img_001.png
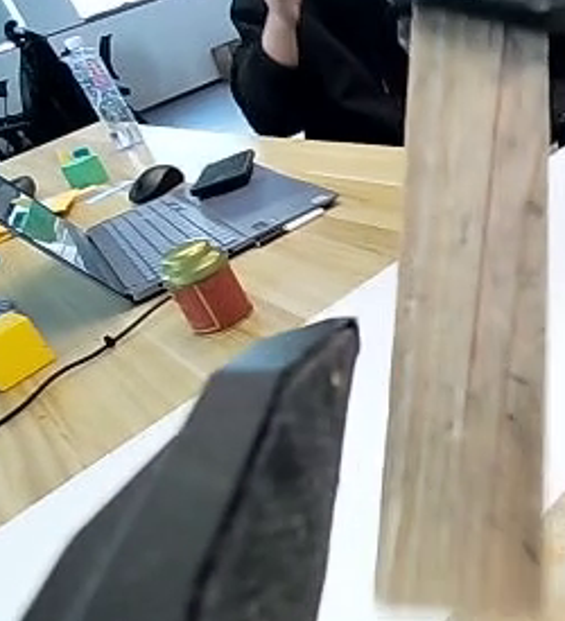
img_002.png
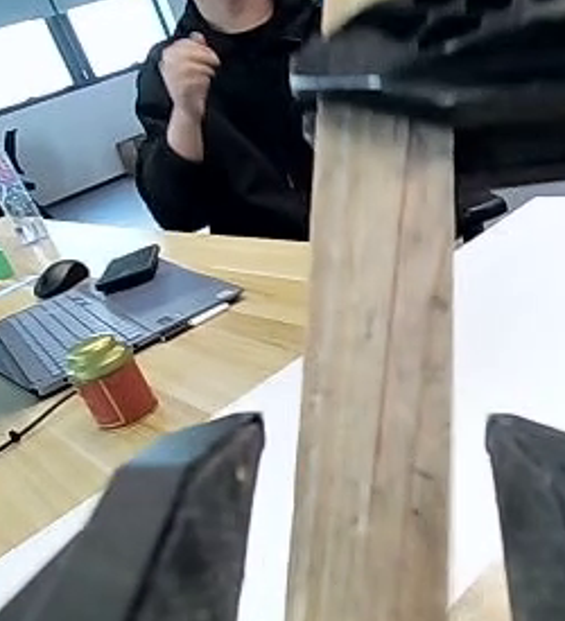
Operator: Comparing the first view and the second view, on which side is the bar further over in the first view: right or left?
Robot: Right
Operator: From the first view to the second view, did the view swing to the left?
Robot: No
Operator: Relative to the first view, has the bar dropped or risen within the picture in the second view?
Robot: Dropped
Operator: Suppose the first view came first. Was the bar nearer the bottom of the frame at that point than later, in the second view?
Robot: No
